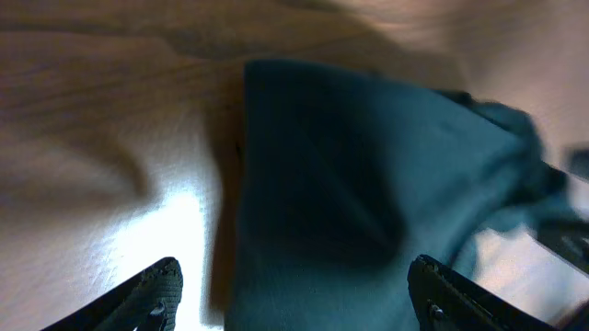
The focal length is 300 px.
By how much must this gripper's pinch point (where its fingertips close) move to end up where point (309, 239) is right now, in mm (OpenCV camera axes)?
(7, 2, 51)

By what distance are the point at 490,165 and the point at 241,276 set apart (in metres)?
0.181

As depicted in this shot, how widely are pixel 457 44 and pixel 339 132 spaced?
93mm

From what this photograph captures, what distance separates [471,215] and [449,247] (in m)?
0.028

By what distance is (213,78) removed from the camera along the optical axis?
0.113 m

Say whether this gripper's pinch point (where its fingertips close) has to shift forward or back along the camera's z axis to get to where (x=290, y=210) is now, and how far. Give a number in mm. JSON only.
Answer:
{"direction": "forward", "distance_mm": 44}

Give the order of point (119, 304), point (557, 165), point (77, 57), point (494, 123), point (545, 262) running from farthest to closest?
point (545, 262), point (557, 165), point (494, 123), point (77, 57), point (119, 304)

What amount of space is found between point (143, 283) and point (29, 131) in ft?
0.206

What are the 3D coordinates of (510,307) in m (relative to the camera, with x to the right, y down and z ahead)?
(0.044, 0.030, 0.061)

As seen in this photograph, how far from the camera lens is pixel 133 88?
102 mm

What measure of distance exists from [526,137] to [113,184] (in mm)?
260

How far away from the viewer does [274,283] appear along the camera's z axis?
5.65 inches

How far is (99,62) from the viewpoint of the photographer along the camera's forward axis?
9.5 centimetres

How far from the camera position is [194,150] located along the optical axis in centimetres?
11.6

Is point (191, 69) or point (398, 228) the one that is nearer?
point (191, 69)

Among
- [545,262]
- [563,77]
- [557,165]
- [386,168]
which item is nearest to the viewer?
[386,168]

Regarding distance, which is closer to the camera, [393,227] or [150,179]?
[150,179]

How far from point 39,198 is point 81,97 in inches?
1.41

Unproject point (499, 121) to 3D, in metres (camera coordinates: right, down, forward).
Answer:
(0.137, -0.030, 0.200)

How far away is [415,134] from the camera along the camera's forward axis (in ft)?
0.533

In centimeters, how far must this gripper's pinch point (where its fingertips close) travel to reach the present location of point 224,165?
5.2

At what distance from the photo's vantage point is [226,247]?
13.3 cm

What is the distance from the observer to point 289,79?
126mm

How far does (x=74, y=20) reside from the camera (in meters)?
0.090

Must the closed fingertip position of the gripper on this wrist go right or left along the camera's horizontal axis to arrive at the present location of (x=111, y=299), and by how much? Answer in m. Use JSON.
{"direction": "left", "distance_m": 0.040}

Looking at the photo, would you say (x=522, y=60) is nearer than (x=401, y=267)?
No

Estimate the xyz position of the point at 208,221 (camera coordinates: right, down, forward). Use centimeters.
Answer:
(-3.7, 2.3, 12.6)
